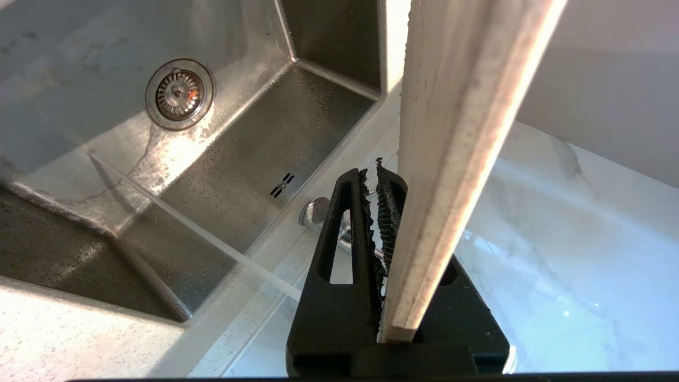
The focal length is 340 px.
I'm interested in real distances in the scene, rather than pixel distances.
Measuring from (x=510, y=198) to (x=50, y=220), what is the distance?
711 millimetres

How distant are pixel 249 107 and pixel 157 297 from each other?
364 mm

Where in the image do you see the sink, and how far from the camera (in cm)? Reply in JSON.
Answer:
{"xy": [297, 133], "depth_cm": 62.2}

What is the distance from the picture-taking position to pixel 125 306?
0.379 meters

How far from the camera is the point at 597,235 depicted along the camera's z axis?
0.574 metres

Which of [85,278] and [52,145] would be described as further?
[52,145]

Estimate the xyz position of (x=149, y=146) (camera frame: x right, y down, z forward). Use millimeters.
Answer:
(-298, -72, 534)

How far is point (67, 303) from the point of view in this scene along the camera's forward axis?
0.299 m

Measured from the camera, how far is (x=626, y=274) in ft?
1.766

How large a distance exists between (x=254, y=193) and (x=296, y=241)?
11.0 centimetres

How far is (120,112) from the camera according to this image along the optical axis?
0.477 metres

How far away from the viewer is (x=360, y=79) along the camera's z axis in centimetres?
64.0

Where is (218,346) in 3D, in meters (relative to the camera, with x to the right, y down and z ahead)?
(-0.196, 0.251, 0.550)

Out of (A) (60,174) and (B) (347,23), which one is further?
(B) (347,23)

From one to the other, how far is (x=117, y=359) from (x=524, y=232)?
2.066ft

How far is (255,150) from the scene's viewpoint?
611 mm

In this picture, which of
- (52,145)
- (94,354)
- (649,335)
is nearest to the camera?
(94,354)

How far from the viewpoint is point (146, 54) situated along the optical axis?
0.467m
